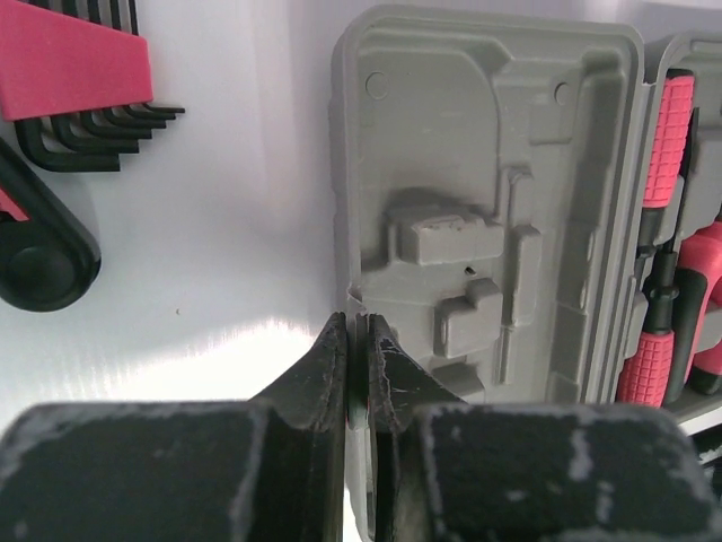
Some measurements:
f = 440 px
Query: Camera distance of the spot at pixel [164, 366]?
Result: Estimated at 14.8 centimetres.
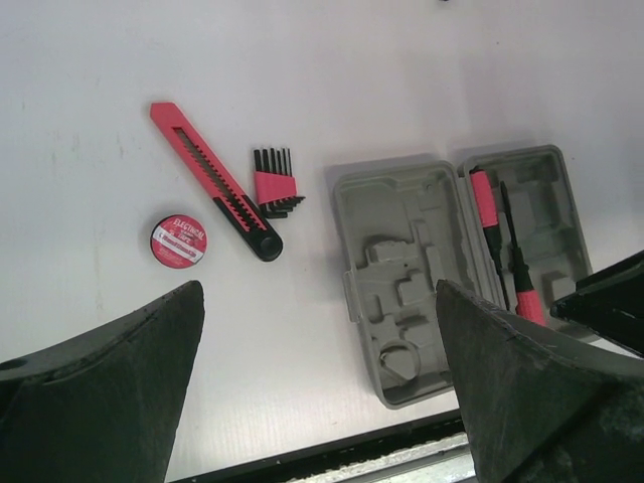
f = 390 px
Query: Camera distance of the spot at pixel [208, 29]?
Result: Estimated at 34.4 centimetres.
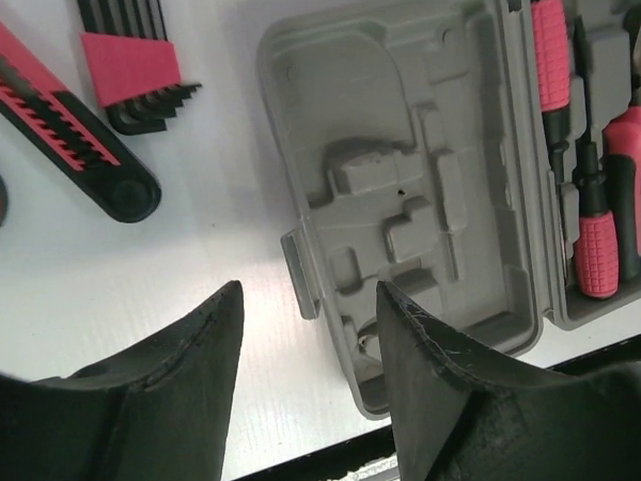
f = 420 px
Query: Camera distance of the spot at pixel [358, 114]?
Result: Estimated at 20.1 centimetres.
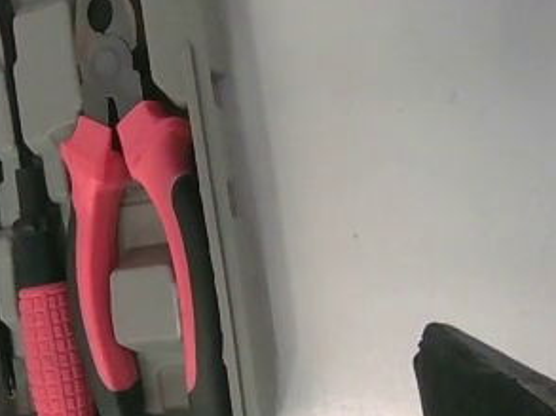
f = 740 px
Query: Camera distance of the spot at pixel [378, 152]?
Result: Estimated at 22.6 centimetres.
